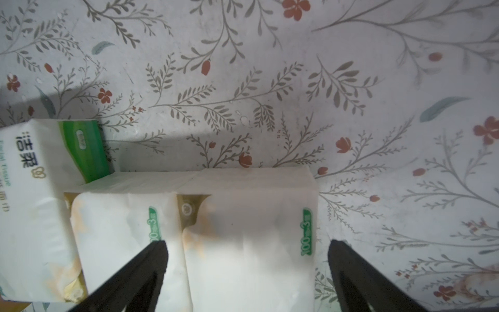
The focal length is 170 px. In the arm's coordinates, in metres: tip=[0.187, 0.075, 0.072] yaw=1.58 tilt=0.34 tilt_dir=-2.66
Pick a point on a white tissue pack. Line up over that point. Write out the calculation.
White tissue pack: at (52, 157)
Where the gripper would land: (252, 236)
Gap right in the picture ≈ -0.153 m
Gap up in the picture ≈ 0.039 m
Picture right, in the arm's axes = (cos(yaw), sin(yaw)) = (cos(1.58), sin(1.58)) = (-0.009, 1.000)
Picture up, in the arm's axes = (-sin(yaw), cos(yaw)) = (-1.000, -0.009)
Move = gap right · picture right + gap up · picture up = -0.153 · (-0.009, 1.000) + 0.039 · (-1.000, -0.009) = (-0.038, -0.153) m
Target = tip + move = (0.187, 0.075) + (-0.038, -0.153) = (0.149, -0.078) m
Length of the move = √((-0.038)² + (-0.153)²) = 0.158 m
Lined up to begin with (within 0.02 m)? 0.158 ≥ 0.02, so no
